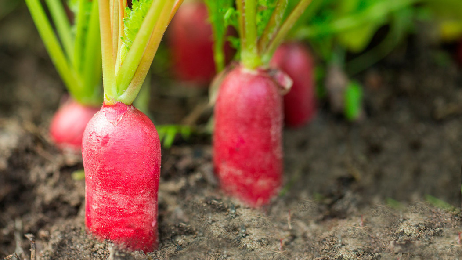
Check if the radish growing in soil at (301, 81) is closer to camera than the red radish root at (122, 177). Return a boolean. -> False
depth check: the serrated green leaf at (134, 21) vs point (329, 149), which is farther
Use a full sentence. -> Comparing point (329, 149) and the serrated green leaf at (134, 21), the more distant object is point (329, 149).
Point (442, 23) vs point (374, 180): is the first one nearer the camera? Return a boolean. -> False
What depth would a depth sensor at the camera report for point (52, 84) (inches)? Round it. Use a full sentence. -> The camera's distance to point (52, 84) comes out to 14 in.
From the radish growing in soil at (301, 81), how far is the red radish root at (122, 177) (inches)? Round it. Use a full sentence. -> As the crow flies, the radish growing in soil at (301, 81) to the red radish root at (122, 177) is 5 in.
